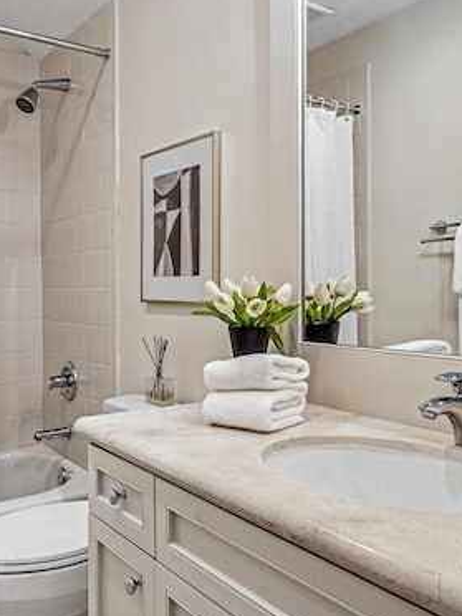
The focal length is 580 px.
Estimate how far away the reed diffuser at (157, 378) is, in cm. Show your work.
Endpoints: (156, 336), (160, 406)
True size ≈ 23.6 cm
Size in the image = √((160 − 156)² + (406 − 336)²) = 70 px
Distance from the camera = focal length × true size / size in the image = 580 × 23.6 / 70 = 195.5 cm
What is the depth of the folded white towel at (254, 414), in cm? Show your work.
Endpoints: (201, 413), (305, 410)
True size ≈ 21.7 cm
Size in the image = √((305 − 201)² + (413 − 410)²) = 104 px
Distance from the camera = focal length × true size / size in the image = 580 × 21.7 / 104 = 121.0 cm
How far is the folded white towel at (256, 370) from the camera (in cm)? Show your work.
Endpoints: (202, 374), (310, 371)
True size ≈ 23.2 cm
Size in the image = √((310 − 202)² + (374 − 371)²) = 108 px
Distance from the camera = focal length × true size / size in the image = 580 × 23.2 / 108 = 124.6 cm
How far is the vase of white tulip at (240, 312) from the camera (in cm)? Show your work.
Endpoints: (192, 312), (297, 312)
True size ≈ 23.7 cm
Size in the image = 297 − 192 = 105 px
Distance from the camera = focal length × true size / size in the image = 580 × 23.7 / 105 = 130.9 cm
